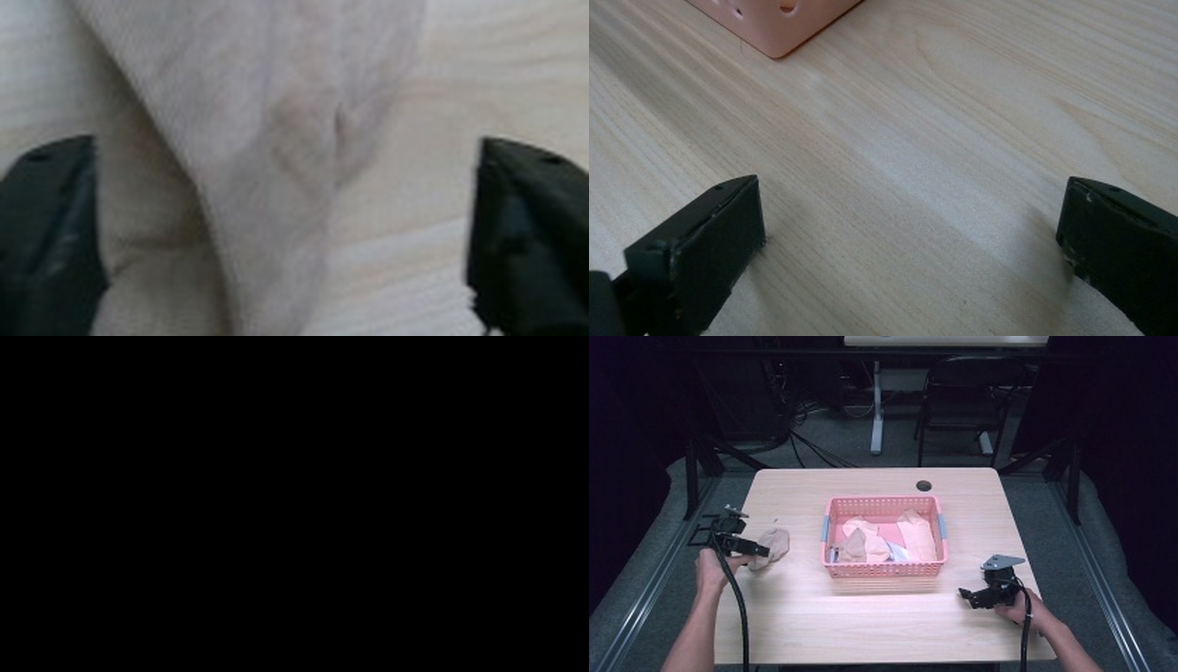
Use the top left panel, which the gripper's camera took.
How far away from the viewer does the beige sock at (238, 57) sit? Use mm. It's 122mm away.
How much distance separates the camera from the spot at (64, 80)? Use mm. The depth is 150mm.
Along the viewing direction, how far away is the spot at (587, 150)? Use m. Roughly 0.178m from the viewpoint.
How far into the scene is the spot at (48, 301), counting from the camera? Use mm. It's 72mm away.
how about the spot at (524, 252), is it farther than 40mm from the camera yes
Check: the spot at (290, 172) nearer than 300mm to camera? yes
